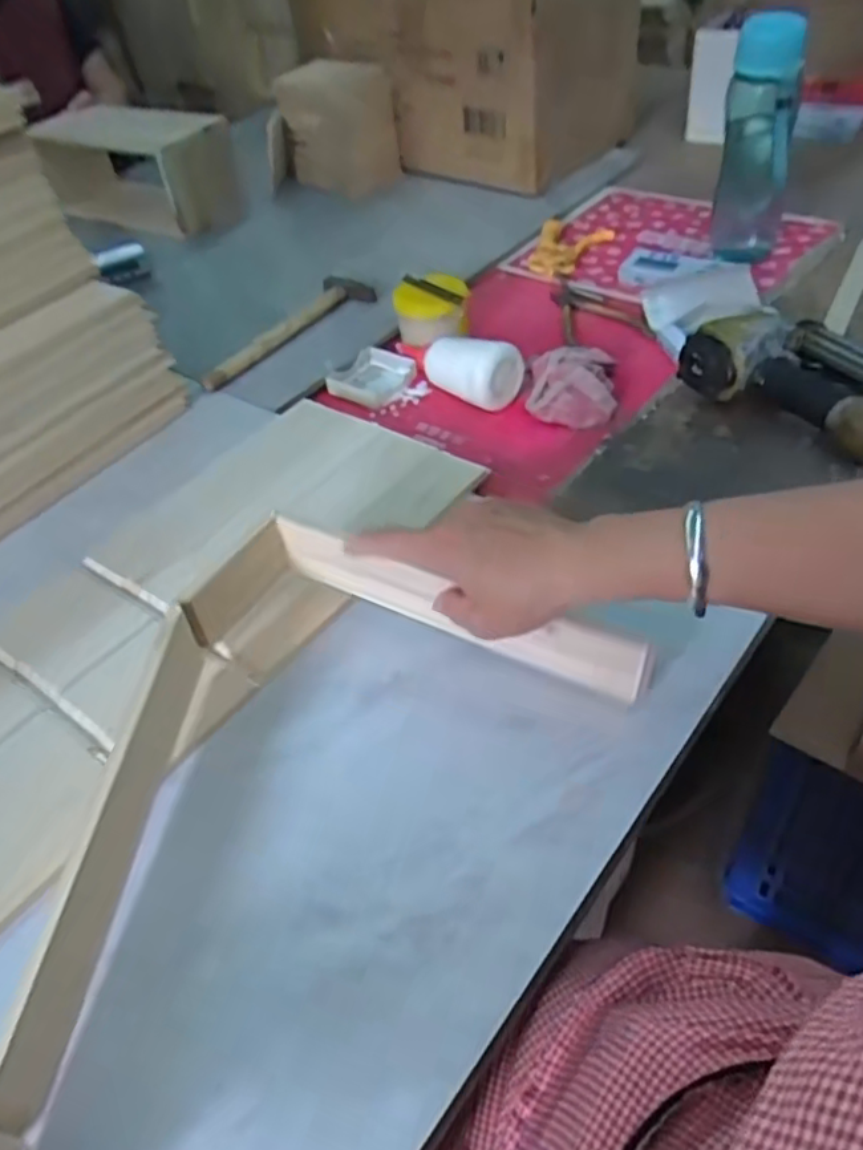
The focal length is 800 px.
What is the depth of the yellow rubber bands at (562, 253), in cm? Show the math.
Endpoints: (537, 239), (614, 239)
Actual span ≈ 9.9 cm
Apparent span = 614 − 537 = 77 px
Depth = focal length × actual span ÷ apparent span = 800 × 9.9 ÷ 77 = 102.9 cm
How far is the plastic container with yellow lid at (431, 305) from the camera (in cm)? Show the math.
Endpoints: (391, 295), (470, 294)
Actual span ≈ 8.8 cm
Apparent span = √((470 − 391)² + (295 − 294)²) = 79 px
Depth = focal length × actual span ÷ apparent span = 800 × 8.8 ÷ 79 = 89.1 cm
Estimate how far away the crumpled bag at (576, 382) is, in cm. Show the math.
Endpoints: (524, 401), (616, 401)
Actual span ≈ 9.0 cm
Apparent span = 616 − 524 = 92 px
Depth = focal length × actual span ÷ apparent span = 800 × 9.0 ÷ 92 = 78.3 cm
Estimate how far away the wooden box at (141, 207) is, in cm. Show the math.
Endpoints: (40, 159), (238, 176)
Actual span ≈ 29.7 cm
Apparent span = √((238 − 40)² + (176 − 159)²) = 199 px
Depth = focal length × actual span ÷ apparent span = 800 × 29.7 ÷ 199 = 119.4 cm
